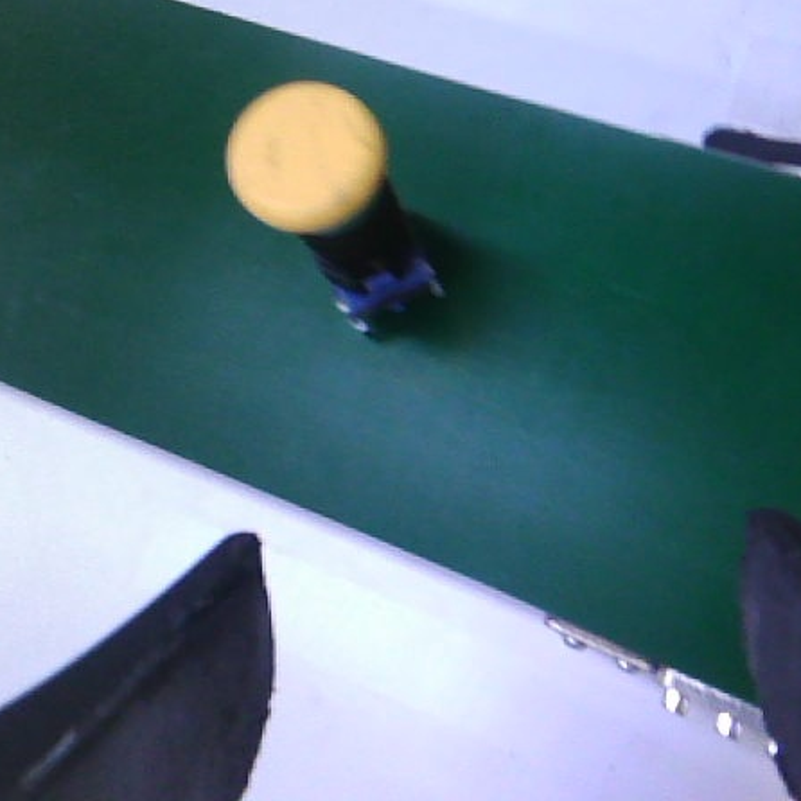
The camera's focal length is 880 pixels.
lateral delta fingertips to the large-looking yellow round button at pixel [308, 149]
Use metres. Left 0.045m.
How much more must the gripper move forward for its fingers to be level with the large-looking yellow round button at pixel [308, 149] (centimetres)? 10.1cm.
